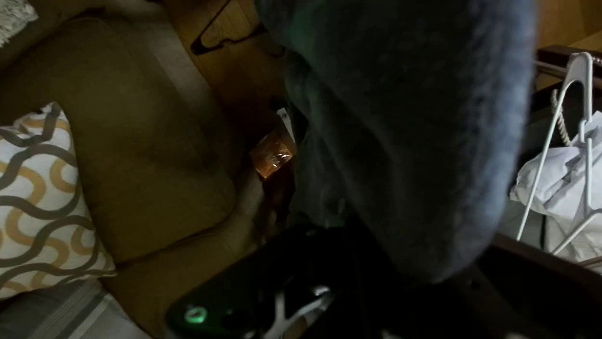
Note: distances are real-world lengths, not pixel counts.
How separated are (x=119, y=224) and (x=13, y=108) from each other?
34.3 cm

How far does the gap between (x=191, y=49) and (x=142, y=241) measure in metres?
0.627

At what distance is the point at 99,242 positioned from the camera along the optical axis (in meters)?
0.885

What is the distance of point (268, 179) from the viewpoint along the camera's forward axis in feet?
4.088

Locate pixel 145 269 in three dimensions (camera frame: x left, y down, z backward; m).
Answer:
(0.426, 0.273, -0.962)

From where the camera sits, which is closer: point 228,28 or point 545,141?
point 545,141

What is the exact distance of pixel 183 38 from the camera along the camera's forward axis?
3.722ft

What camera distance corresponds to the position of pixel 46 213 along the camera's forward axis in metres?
0.757

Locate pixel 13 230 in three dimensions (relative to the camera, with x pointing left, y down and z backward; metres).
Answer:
(0.593, 0.125, -0.727)

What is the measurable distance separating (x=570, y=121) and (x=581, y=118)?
0.066 ft

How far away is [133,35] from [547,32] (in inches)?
45.08

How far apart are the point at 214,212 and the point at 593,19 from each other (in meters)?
1.209

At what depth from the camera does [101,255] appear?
34.88 inches

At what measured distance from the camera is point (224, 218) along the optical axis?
36.43 inches

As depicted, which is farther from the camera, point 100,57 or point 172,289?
point 172,289

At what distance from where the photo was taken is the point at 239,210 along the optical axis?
3.258ft

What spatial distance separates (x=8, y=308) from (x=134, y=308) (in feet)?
0.954

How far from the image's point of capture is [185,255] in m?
0.934

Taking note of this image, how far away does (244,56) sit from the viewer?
1.146 m

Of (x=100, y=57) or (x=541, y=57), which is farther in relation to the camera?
(x=541, y=57)

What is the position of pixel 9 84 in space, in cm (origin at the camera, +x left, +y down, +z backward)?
(63.2, -18.3, -76.5)
